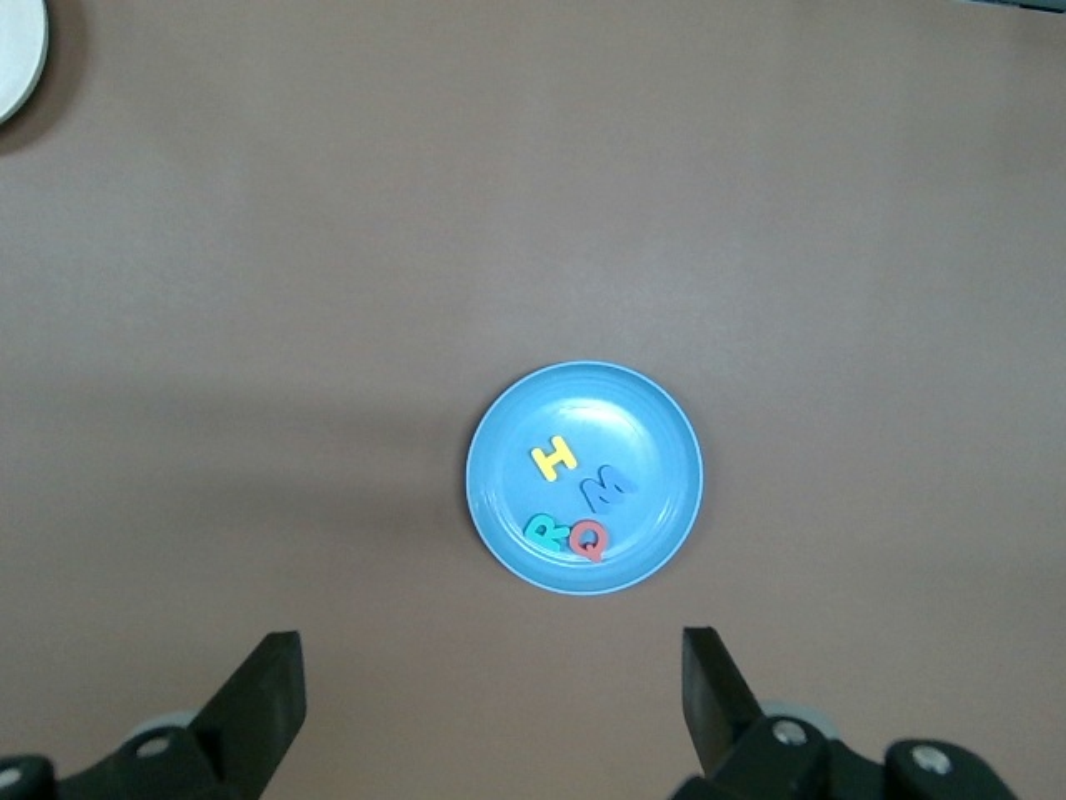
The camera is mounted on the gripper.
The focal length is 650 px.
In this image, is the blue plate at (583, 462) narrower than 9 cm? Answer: nope
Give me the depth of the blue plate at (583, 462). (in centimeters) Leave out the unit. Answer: 55
